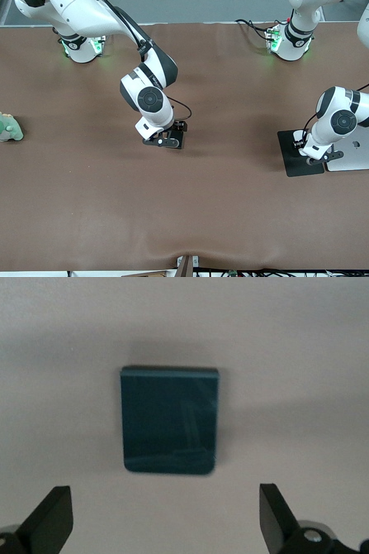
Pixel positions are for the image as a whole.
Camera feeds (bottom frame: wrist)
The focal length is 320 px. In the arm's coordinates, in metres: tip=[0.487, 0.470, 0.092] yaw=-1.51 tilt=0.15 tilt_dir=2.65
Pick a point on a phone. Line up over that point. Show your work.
Phone: at (169, 419)
Where the gripper would land: (179, 432)
Gap right in the image: about -0.006 m
Gap up in the image: about 0.010 m
Image right, in the arm's axes = (cos(yaw), sin(yaw)) = (cos(-1.51), sin(-1.51)) = (0.061, -0.998)
Image up, in the arm's axes = (-sin(yaw), cos(yaw)) = (0.998, 0.061)
Move = gap right * image right + gap up * image up = -0.006 * (0.061, -0.998) + 0.010 * (0.998, 0.061) = (0.010, 0.007) m
New position = tip + move = (0.487, 0.470) + (0.010, 0.007) = (0.497, 0.477) m
Distance to move = sqrt(0.010^2 + 0.007^2) = 0.012 m
Lined up to begin with (within 0.02 m)? 0.012 < 0.02, so yes
